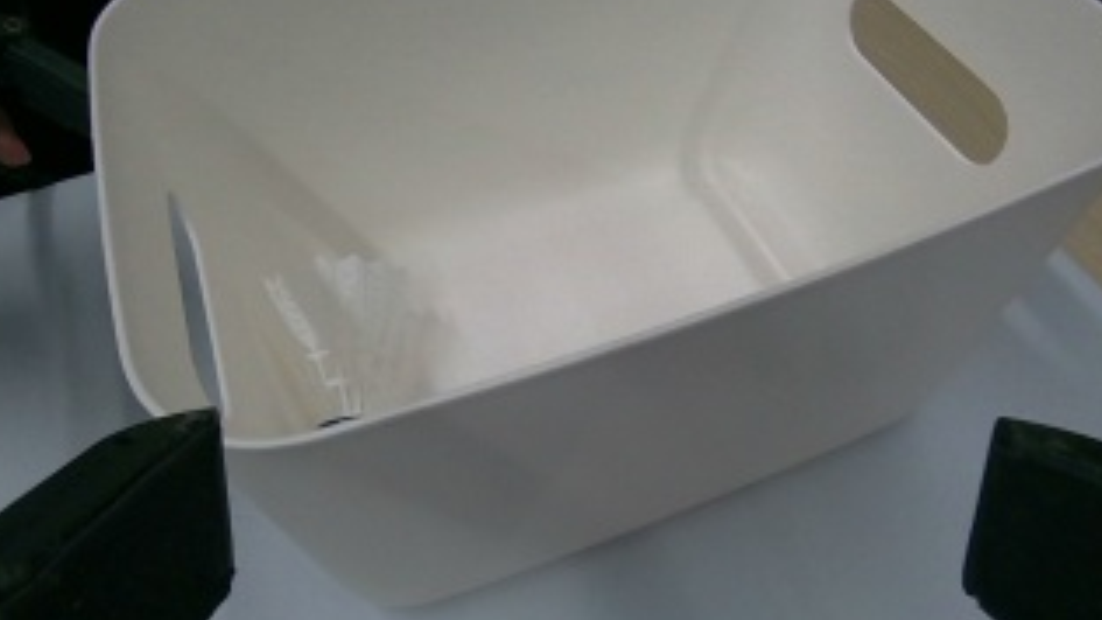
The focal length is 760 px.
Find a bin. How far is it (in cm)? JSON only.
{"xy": [620, 222], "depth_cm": 35.9}
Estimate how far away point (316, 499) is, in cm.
16.9
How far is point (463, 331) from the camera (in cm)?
33.1
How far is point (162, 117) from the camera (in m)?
0.245
